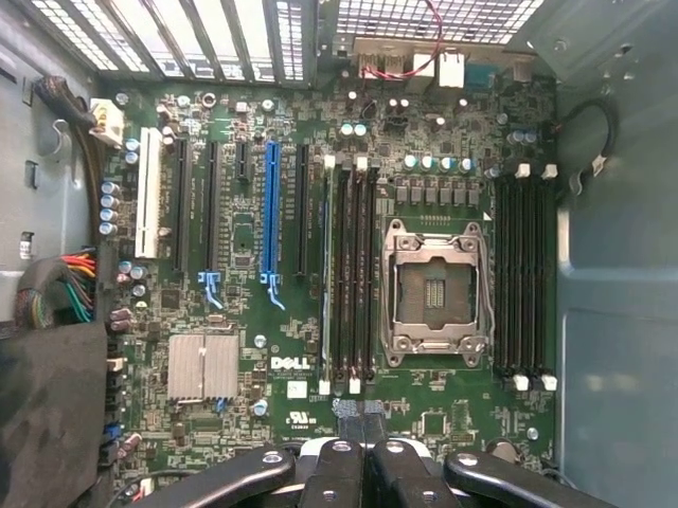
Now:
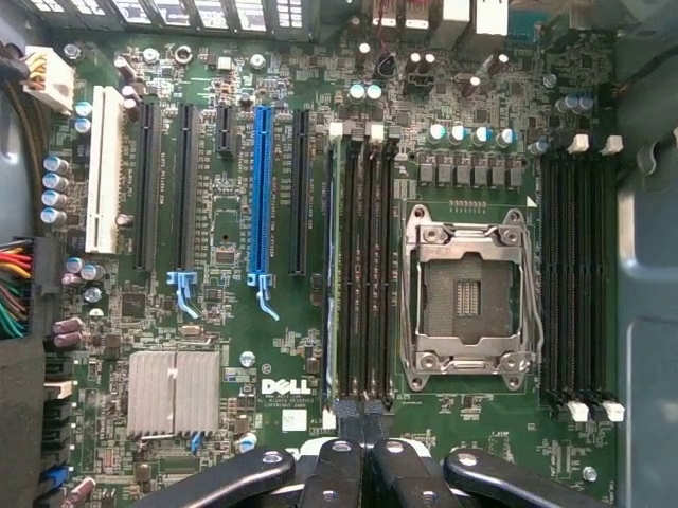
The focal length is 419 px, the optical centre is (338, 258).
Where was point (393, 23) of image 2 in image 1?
[375, 76]
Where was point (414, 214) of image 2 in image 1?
[392, 226]
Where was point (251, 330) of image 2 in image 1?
[263, 318]
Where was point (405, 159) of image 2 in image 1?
[385, 182]
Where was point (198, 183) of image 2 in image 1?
[221, 202]
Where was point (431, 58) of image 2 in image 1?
[406, 103]
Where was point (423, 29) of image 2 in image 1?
[399, 79]
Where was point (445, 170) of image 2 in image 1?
[417, 192]
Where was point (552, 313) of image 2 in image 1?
[502, 305]
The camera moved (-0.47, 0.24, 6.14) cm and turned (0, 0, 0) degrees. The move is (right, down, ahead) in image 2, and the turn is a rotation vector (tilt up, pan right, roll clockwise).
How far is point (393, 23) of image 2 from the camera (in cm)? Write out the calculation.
In image 1: (375, 76)
Lens distortion: small
Without the rotation = (375, 76) rotated by (0, 0, 0) degrees = (375, 76)
Disparity in y = 76 - 23 = 53 px
Pixels from centre = 76 - 258 = -182 px
Depth = (focal length * move down - pixels from centre * move ahead) / disparity = (419 * 0.24 - (-182) * 6.14) / 53 = (100.56 - (-1117.48)) / 53 = 1218.04 / 53 = 23.0 cm
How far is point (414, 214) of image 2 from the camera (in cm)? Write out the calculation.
In image 1: (392, 226)
Lens distortion: small
Without the rotation = (392, 226) rotated by (0, 0, 0) degrees = (392, 226)
Disparity in x = 392 - 414 = -22 px
Pixels from centre = 392 - 338 = 54 px
Depth = (focal length * move right - pixels from centre * move ahead) / disparity = (419 * (-0.47) - 54 * 6.14) / (-22) = (-196.93 - 331.56) / (-22) = -528.49 / (-22) = 24.0 cm
